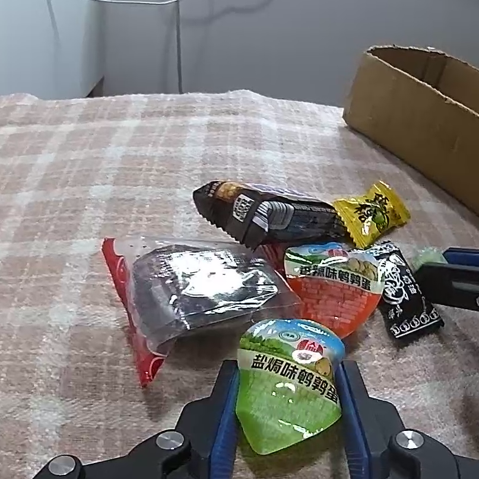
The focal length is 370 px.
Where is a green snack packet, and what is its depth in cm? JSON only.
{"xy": [288, 400], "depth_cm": 10.2}
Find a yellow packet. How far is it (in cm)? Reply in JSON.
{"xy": [367, 215], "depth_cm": 18.3}
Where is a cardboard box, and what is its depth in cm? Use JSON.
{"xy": [446, 116], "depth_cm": 19.4}
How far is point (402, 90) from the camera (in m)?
0.207
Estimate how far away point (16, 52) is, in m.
0.251
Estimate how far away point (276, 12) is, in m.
0.519
